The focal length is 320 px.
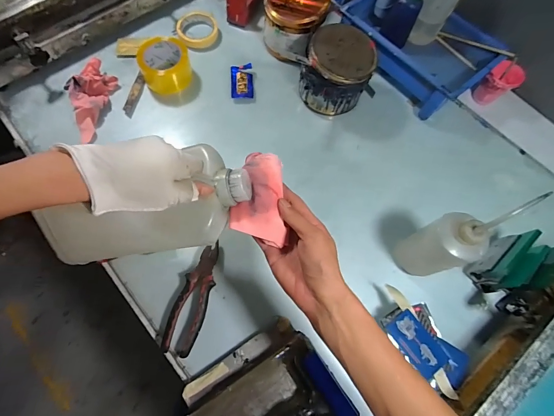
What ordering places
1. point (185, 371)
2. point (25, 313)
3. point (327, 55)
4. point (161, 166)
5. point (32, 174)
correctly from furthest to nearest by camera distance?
1. point (25, 313)
2. point (327, 55)
3. point (185, 371)
4. point (161, 166)
5. point (32, 174)

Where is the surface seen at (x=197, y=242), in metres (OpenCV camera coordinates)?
(-0.100, 0.043, 0.387)

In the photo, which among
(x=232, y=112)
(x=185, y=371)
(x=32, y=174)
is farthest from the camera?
(x=232, y=112)

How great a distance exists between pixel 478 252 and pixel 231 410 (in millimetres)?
402

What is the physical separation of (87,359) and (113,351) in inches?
4.02

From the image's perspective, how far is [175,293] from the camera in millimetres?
532

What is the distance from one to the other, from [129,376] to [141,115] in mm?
1004

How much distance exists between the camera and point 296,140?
69.6cm

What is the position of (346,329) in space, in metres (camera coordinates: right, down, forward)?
(0.072, 0.129, 0.339)

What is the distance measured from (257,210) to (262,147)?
0.337m

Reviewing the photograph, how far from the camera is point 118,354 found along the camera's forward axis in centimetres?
118.3

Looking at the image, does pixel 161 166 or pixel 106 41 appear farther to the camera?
pixel 106 41

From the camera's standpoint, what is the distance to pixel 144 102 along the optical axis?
2.176 ft

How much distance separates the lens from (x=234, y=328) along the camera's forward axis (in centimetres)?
53.0

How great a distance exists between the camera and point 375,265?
0.587m

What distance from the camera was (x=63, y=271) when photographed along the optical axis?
4.002 ft

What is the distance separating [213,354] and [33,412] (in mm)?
1088

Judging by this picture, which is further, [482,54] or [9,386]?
[9,386]

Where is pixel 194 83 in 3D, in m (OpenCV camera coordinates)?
(-0.189, -0.280, 0.701)

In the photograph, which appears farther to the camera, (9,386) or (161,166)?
(9,386)

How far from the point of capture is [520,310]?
1.591 ft

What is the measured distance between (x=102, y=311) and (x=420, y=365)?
118.7 cm

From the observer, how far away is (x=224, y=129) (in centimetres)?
68.9
